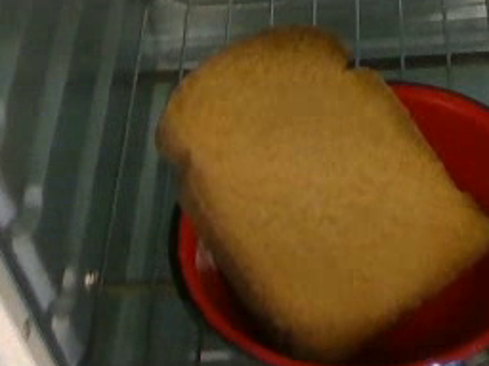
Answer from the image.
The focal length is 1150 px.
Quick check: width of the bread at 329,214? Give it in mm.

About 130mm across.

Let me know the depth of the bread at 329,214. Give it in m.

It's roughly 0.459m from the lens.

